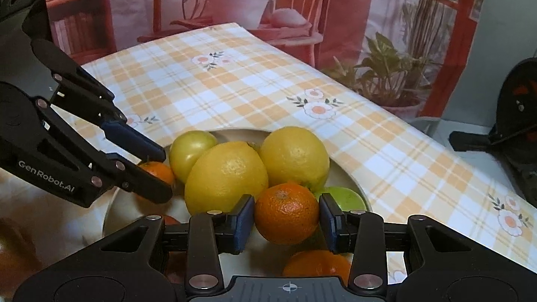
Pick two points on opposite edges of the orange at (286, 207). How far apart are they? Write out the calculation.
Real span ~ 3.1 cm
Edges: (286, 183), (286, 244)
Span in the image = 244 - 183 = 61 px
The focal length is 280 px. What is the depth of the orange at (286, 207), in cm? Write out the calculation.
Distance = focal length * real span / span in the image = 280 * 3.1 / 61 = 14.2 cm
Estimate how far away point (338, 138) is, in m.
0.30
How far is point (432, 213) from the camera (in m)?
0.23
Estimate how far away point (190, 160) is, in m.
0.20
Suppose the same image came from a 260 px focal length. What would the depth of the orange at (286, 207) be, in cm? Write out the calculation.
Distance = focal length * real span / span in the image = 260 * 3.1 / 61 = 13.2 cm
